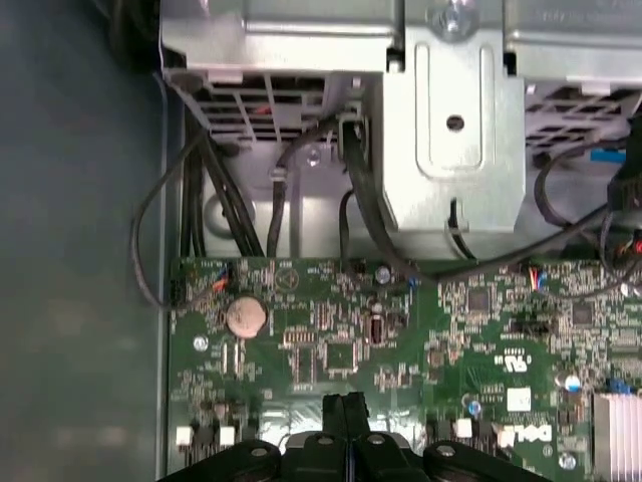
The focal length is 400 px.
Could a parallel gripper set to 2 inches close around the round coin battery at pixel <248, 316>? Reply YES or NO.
YES
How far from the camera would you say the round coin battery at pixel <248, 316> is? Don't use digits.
eight inches
